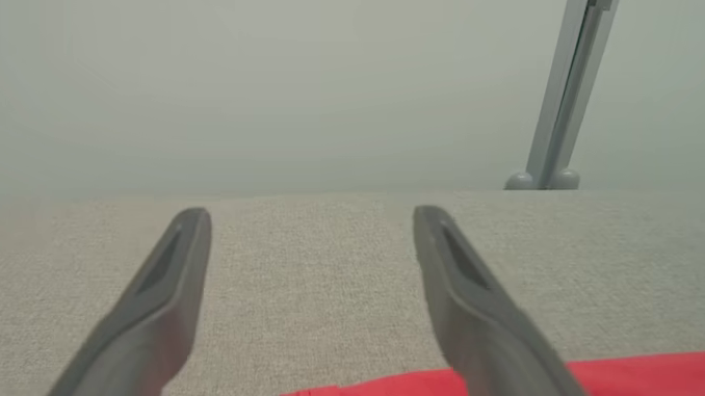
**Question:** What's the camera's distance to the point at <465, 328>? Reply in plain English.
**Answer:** From the lens, the point at <465, 328> is about 8.0 cm away.

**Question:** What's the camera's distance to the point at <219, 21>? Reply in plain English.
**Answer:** From the lens, the point at <219, 21> is about 57.9 cm away.

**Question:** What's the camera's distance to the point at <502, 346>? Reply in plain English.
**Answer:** From the lens, the point at <502, 346> is about 7.4 cm away.

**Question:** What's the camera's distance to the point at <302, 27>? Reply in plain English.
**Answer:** From the lens, the point at <302, 27> is about 59.9 cm away.

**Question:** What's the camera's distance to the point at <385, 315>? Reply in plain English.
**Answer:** From the lens, the point at <385, 315> is about 28.1 cm away.

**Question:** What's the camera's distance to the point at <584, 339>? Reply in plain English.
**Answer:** From the lens, the point at <584, 339> is about 27.2 cm away.

